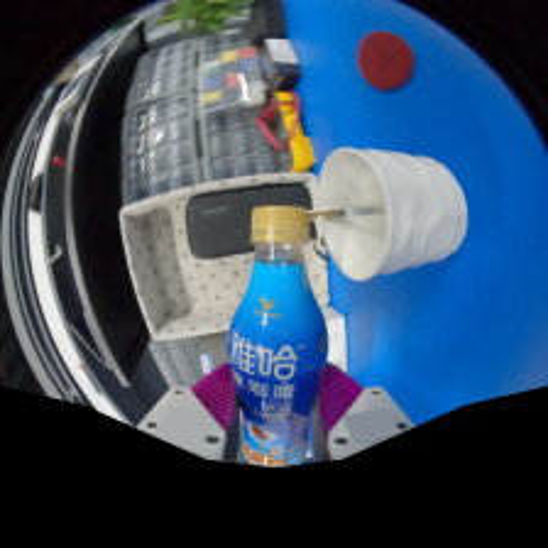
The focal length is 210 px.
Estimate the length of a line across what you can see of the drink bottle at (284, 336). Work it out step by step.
Actual span ≈ 4.3 cm
Edge pixels: (228, 336), (324, 336)
Span in pixels = 324 - 228 = 96 px
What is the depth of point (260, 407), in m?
0.09
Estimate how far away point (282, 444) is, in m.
0.10
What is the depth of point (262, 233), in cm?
9.0
